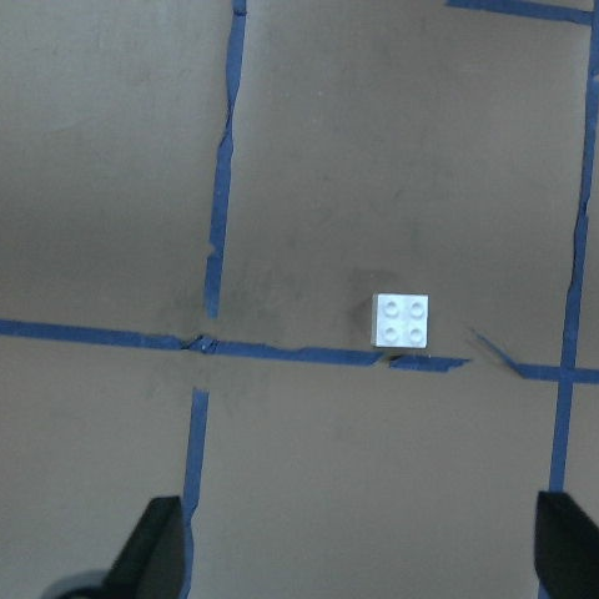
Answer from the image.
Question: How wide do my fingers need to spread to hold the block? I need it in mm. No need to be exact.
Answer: 34

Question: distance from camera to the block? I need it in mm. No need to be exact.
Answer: 359

